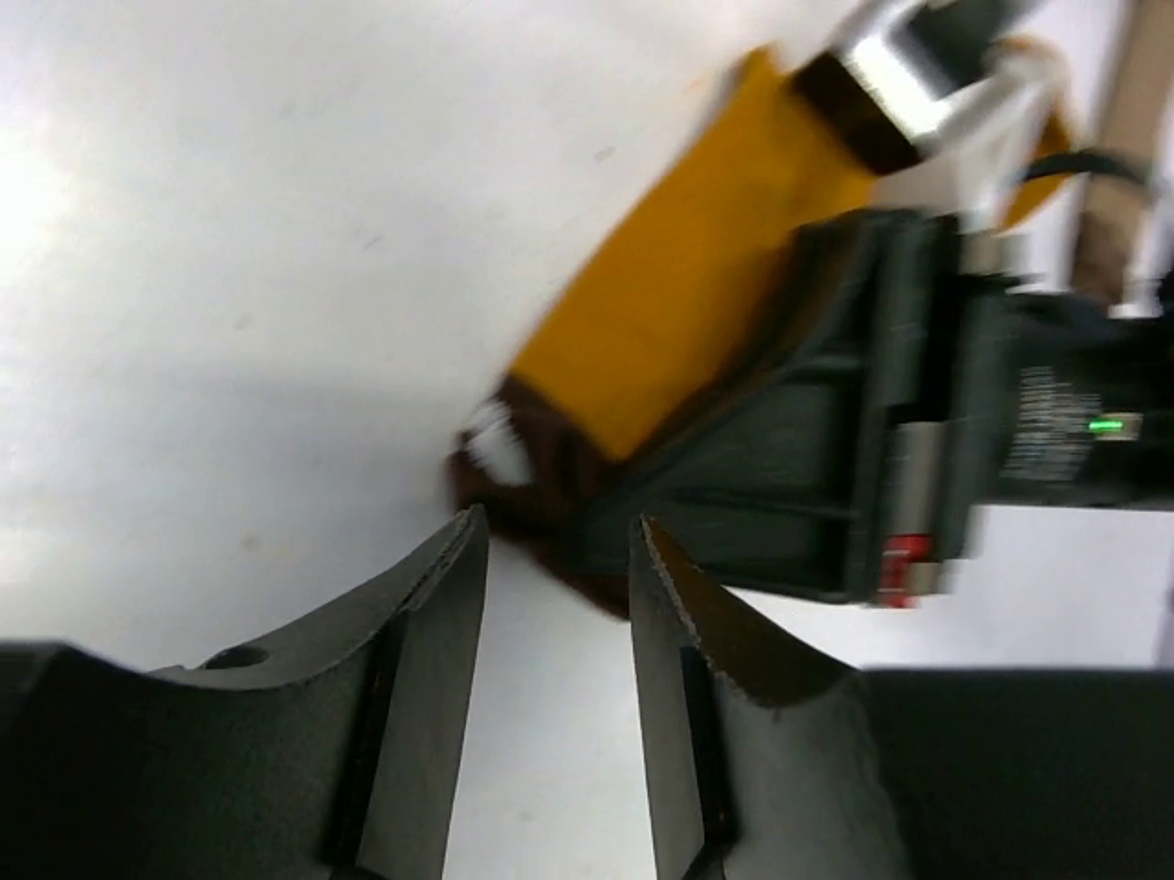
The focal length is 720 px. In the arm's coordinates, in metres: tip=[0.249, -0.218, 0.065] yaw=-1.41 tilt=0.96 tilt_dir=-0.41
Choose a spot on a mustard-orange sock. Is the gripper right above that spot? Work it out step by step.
Mustard-orange sock: pixel (679, 303)
Spot straight below the gripper: (437, 490)
Error right in the image ≈ 0.078 m
Error up in the image ≈ 0.053 m
Image right, in the arm's axes = (cos(yaw), sin(yaw)) = (cos(-1.41), sin(-1.41)) = (0.160, -0.987)
Image up, in the arm's axes = (-sin(yaw), cos(yaw)) = (0.987, 0.160)
Move = error right × image right + error up × image up = 0.078 × (0.160, -0.987) + 0.053 × (0.987, 0.160) = (0.065, -0.069) m
Goal = tip + move = (0.249, -0.218) + (0.065, -0.069) = (0.314, -0.287) m
Length of the move = √(0.065² + (-0.069)²) = 0.095 m
Lined up (within 0.02 m)? 0.095 ≥ 0.02, so no
